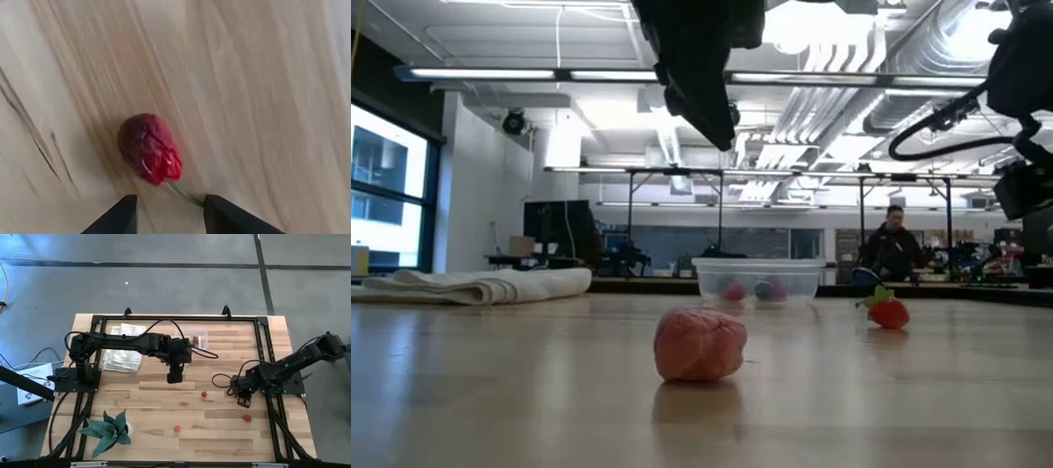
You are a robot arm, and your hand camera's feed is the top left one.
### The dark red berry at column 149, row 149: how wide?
1.7 cm

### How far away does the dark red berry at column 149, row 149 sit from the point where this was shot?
9.2 cm

